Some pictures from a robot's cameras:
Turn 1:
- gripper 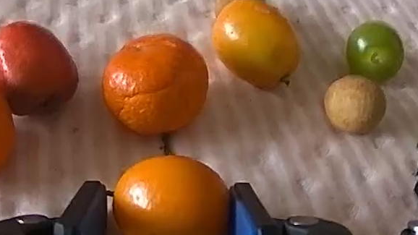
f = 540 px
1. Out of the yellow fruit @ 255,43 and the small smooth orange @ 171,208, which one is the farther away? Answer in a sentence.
Measured from the camera, the farther of the yellow fruit @ 255,43 and the small smooth orange @ 171,208 is the yellow fruit.
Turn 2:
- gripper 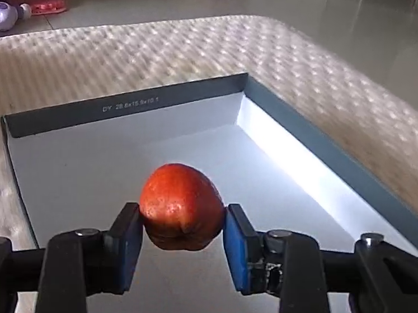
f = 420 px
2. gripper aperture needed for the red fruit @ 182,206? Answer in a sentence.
The red fruit @ 182,206 is approximately 0.030 m in width.
